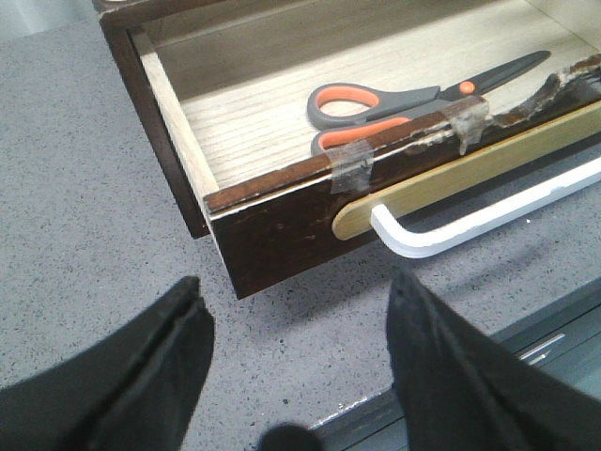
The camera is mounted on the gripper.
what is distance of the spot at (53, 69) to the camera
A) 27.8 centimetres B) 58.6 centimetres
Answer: B) 58.6 centimetres
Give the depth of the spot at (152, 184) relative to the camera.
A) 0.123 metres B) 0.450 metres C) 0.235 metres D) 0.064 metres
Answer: B) 0.450 metres
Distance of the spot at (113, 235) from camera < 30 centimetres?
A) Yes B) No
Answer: B) No
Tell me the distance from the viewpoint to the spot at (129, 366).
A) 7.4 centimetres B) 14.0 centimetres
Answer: A) 7.4 centimetres
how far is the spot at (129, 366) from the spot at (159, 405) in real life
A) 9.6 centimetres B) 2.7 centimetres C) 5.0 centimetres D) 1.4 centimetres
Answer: D) 1.4 centimetres
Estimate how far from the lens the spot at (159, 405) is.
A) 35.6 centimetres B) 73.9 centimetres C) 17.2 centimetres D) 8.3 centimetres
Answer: D) 8.3 centimetres
